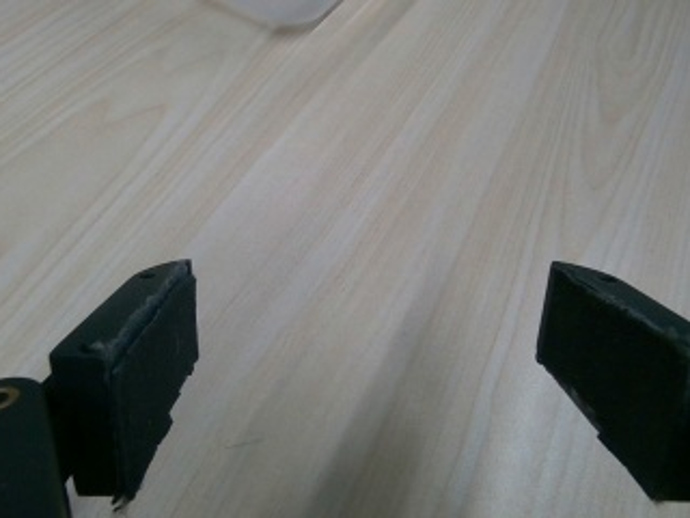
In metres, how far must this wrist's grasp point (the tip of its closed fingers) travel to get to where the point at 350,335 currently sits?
0.04

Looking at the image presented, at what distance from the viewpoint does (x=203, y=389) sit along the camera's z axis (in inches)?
5.28

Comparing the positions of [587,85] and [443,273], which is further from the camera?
[587,85]

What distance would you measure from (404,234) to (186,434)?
96 mm

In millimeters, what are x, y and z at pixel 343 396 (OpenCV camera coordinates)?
(0, 40, 138)

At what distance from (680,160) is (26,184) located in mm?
261

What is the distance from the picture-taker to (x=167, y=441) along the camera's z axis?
0.414ft

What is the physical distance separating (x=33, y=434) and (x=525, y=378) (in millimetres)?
132

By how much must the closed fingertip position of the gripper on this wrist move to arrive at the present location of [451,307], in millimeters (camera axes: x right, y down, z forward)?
(30, 9, 43)

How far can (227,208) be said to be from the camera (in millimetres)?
167

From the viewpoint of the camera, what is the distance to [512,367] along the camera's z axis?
0.485ft

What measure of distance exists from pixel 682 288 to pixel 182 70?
214 mm

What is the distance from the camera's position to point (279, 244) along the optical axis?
16.1cm

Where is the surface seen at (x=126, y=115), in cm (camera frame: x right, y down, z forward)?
(-8.8, -5.7, 18.3)

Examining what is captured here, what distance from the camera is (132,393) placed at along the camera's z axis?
6.6cm

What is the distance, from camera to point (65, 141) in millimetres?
174

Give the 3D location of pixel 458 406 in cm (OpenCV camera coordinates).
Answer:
(3.3, 4.4, 14.0)

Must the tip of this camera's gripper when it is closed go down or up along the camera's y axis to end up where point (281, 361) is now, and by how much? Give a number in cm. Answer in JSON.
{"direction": "down", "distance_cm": 2.3}

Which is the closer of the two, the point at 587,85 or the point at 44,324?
the point at 44,324

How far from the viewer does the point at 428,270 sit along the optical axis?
163 millimetres

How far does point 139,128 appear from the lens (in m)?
0.18

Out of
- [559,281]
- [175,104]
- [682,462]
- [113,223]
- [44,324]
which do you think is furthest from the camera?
[175,104]

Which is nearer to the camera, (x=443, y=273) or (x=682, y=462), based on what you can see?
(x=682, y=462)

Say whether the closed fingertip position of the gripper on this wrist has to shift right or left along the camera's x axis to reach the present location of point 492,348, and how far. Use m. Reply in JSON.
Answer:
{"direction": "right", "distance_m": 0.041}

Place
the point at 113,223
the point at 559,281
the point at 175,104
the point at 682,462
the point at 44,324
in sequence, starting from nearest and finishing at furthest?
the point at 682,462 → the point at 559,281 → the point at 44,324 → the point at 113,223 → the point at 175,104

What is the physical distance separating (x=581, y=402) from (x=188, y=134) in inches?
6.29
